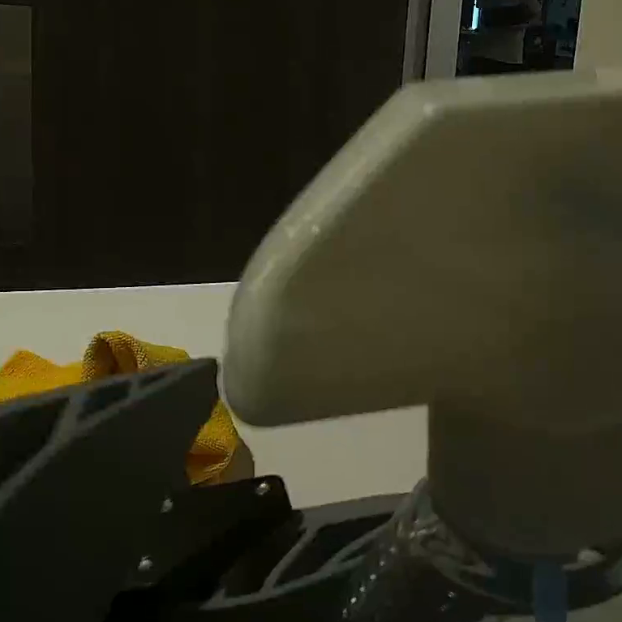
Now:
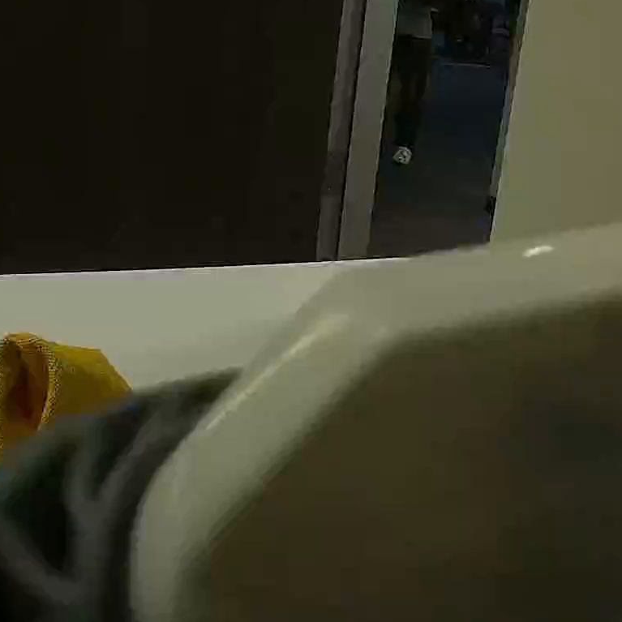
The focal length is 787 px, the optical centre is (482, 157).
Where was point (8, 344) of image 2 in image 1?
[99, 341]
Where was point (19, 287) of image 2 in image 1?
[105, 297]
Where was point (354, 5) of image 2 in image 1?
[417, 29]
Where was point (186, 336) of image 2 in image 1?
hidden
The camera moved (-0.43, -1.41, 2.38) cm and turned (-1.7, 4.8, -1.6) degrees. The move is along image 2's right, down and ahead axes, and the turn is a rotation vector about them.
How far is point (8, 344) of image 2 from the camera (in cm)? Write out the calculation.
Same point in image 1: (99, 341)
Lens distortion: too large to triangulate
Depth ≈ 49.1 cm
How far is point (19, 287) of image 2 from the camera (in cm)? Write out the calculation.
Same point in image 1: (105, 297)
Lens distortion: too large to triangulate
Depth ≈ 78.1 cm
